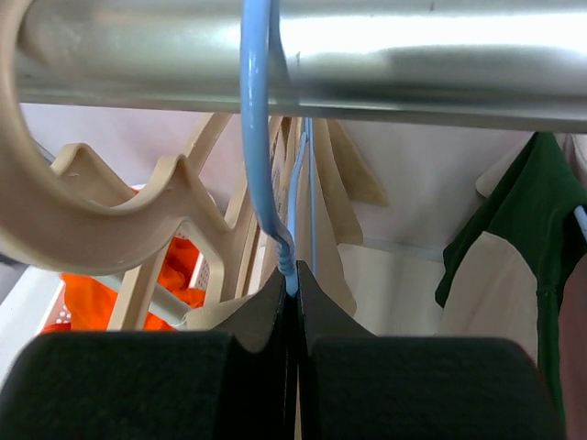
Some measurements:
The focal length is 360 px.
**Question:** Point (513, 139): less than 17cm from camera?
**Answer:** nope

**Question:** Tell me how far into the scene point (55, 328) sits, measured from the camera.
**Answer:** 54.2cm

**Question:** How far back from the lens is point (30, 112)?
**Answer:** 60.9cm

**Question:** What's the distance to point (551, 225) from the camera position?
**Answer:** 18.7cm

**Question:** closer to camera: point (538, 304) or point (409, 158)?
**Answer:** point (538, 304)

**Question:** Camera distance of point (318, 36)?
**Answer:** 7.4cm

**Question:** Determine the distance from point (55, 328) to point (30, 112).
**Answer:** 36.9cm

**Question:** What's the 3D distance point (318, 36) to point (538, 304)?
**Answer:** 18.7cm

